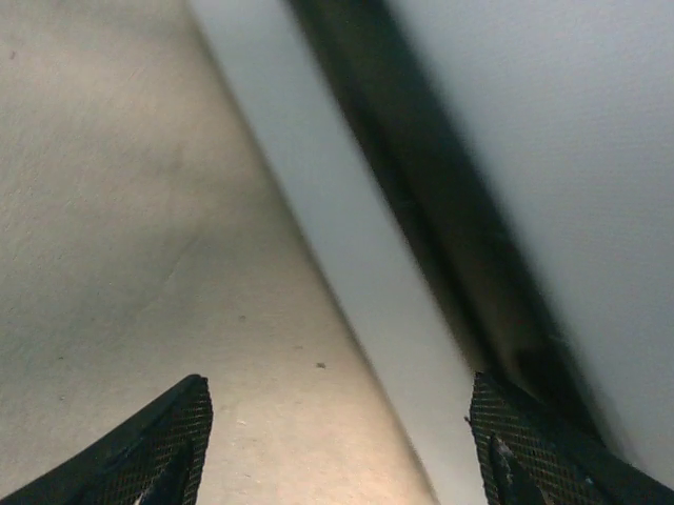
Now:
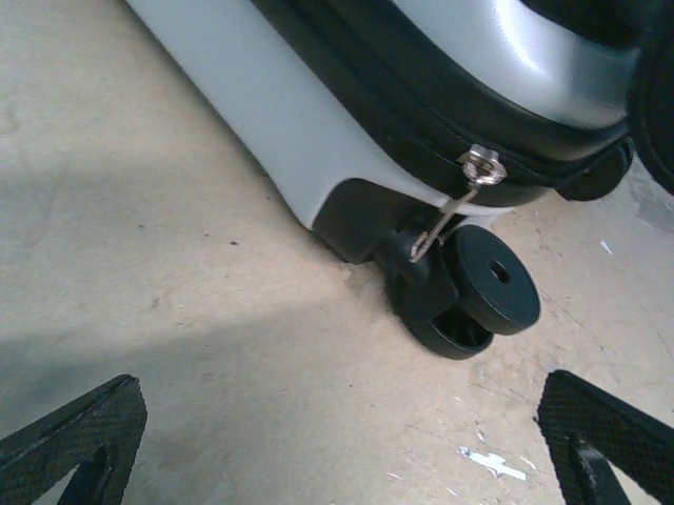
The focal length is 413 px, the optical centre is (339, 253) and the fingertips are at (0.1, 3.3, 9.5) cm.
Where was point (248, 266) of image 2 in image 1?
[323, 397]
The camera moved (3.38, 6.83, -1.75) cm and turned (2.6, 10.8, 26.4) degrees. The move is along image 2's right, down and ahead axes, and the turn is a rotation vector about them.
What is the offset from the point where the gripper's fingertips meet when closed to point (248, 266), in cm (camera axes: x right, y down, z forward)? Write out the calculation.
Same point in image 1: (323, 397)
Lens distortion: small
Without the rotation = (323, 397) rotated by (-2.6, -10.8, -26.4) degrees = (318, 429)
Disparity in y = 429 - 266 = 163 px
Pixels from centre = 429 - 253 = 176 px
Depth = (focal length × move down - pixels from centre × move ahead) / disparity = (413 × 6.83 - 176 × (-1.75)) / 163 = (2820.79 - (-308)) / 163 = 3128.79 / 163 = 19.2 cm
Right of the camera = (x - centre x) × depth / focal length = (248 - 339) × 19.2 / 413 = -4.2 cm
Down from the camera = (y - centre y) × depth / focal length = (266 - 253) × 19.2 / 413 = 0.6 cm
From the fingertips = (right, down, depth) - fingertips = (-4.2, 0.6, 19.2) - (0.1, 3.3, 9.5) = (-4.3, -2.7, 9.7) cm
Would the fingertips close on that exact spot? no
